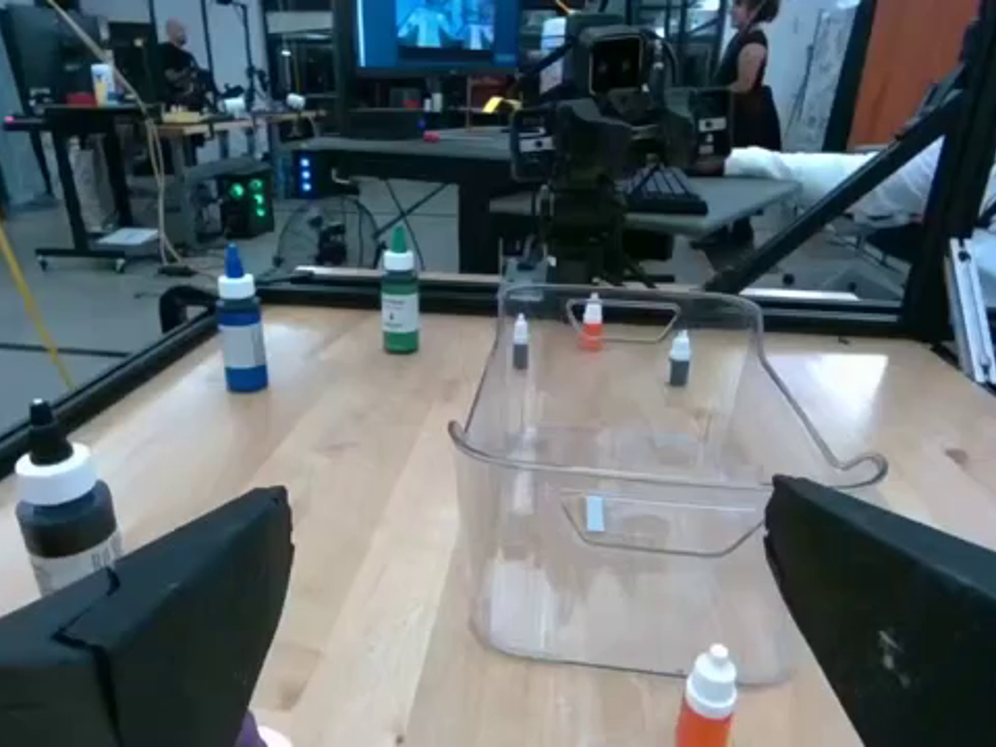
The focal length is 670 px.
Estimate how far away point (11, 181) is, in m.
4.467
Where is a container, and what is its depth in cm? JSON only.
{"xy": [656, 579], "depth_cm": 27.7}
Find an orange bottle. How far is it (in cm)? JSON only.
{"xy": [712, 681], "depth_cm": 23.4}
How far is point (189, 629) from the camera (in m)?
0.074
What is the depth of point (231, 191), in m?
3.826
